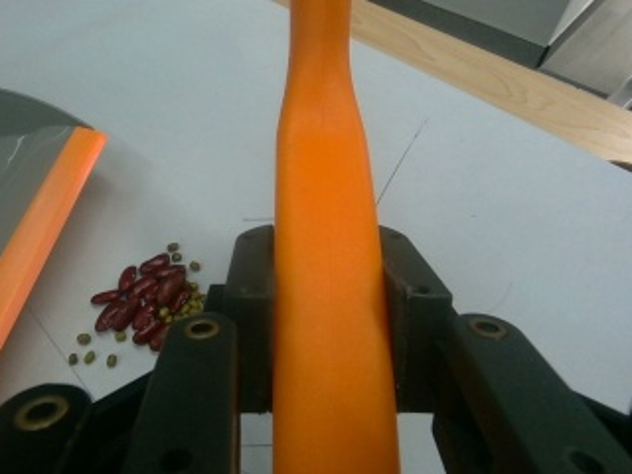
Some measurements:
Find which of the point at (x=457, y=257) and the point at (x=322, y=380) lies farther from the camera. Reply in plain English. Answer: Looks like the point at (x=457, y=257).
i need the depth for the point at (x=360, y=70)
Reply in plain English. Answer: Roughly 12.7 inches from the viewpoint.
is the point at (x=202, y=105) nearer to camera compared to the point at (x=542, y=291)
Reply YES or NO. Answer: NO
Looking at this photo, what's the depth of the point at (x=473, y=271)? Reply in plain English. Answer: About 8.8 inches.
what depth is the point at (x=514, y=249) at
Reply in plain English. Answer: Depth: 9.2 inches.
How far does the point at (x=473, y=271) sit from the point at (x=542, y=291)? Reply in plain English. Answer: approx 1.3 inches
